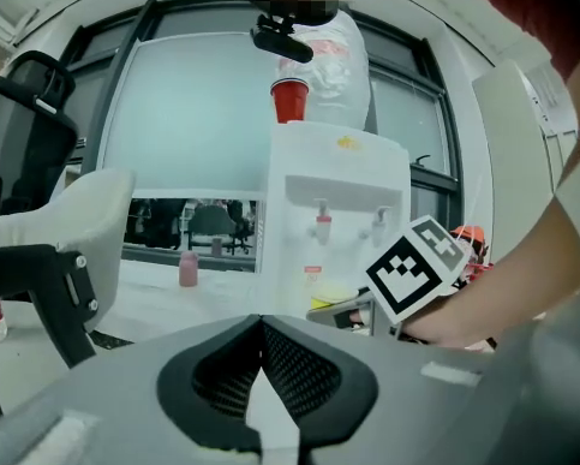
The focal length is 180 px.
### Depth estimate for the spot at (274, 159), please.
28.7 centimeters

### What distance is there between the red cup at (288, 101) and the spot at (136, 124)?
113.4 centimeters

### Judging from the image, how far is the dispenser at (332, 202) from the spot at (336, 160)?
7.8 centimeters

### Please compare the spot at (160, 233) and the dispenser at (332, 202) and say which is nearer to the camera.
the dispenser at (332, 202)

